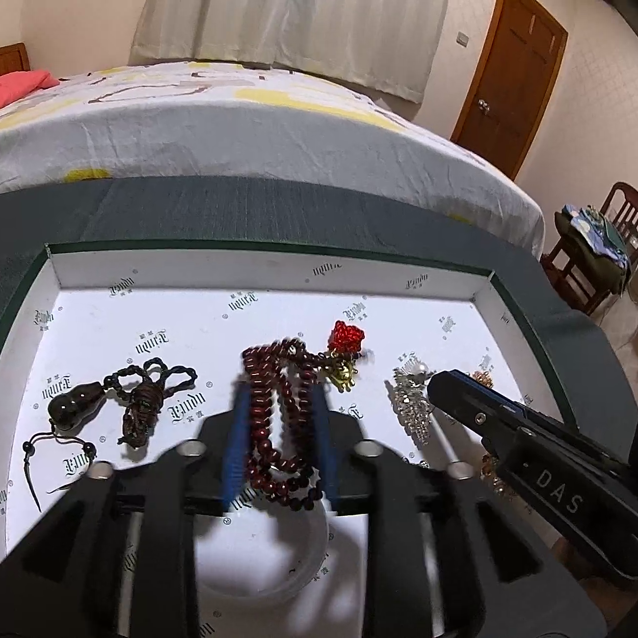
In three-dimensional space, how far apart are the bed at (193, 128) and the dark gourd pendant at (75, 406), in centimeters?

34.1 centimeters.

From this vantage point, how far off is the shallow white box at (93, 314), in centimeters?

15.2 centimeters.

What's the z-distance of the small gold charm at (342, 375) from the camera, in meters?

0.154 meters.

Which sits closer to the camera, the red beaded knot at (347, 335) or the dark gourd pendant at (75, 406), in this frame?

The dark gourd pendant.

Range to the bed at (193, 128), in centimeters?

31.1 centimeters.

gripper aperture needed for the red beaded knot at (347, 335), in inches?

0.7 inches.

